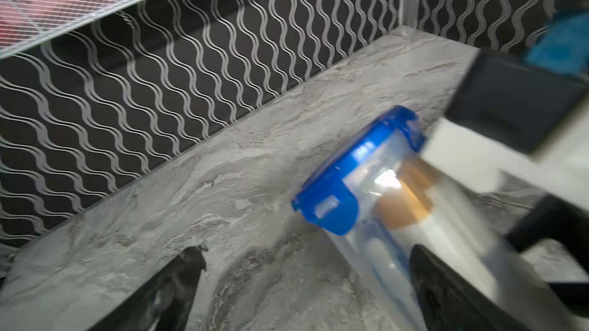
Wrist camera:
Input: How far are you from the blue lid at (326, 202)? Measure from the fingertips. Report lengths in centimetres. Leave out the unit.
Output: 2.5
